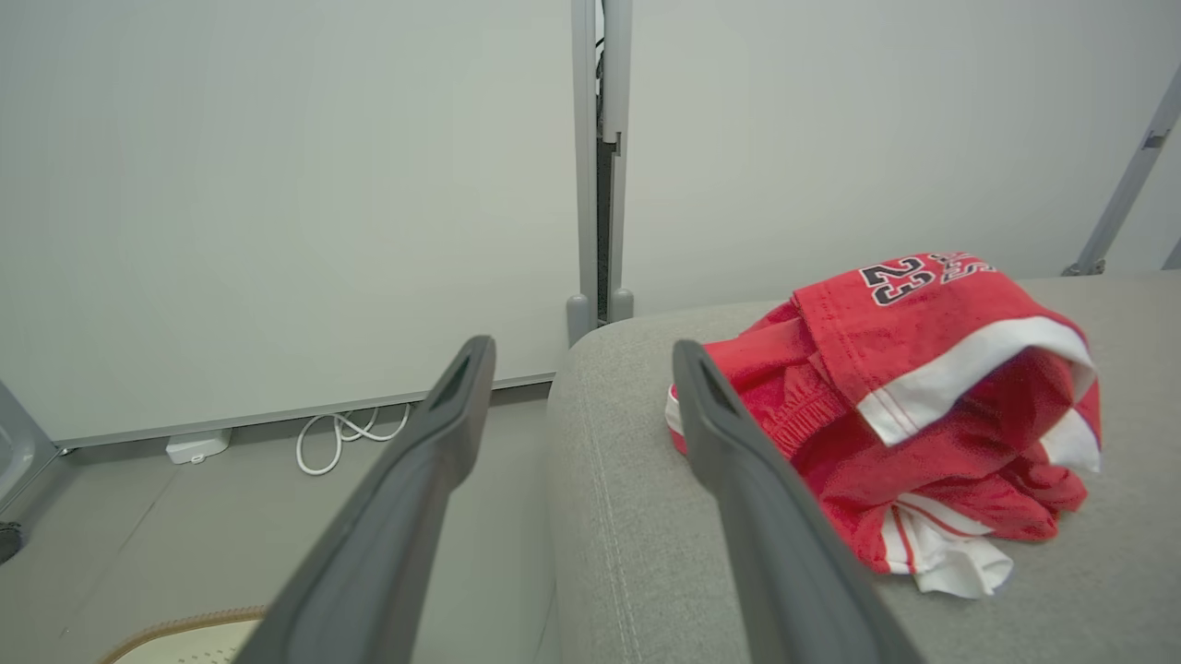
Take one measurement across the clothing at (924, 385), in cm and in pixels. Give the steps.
Physical size ≈ 18.3 cm
Endpoints: (842, 274), (1040, 541)
Size in the image = sqrt((1040 - 842)^2 + (541 - 274)^2) = 332 px
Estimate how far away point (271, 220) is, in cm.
62.2
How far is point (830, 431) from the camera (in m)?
0.262
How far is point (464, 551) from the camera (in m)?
0.649
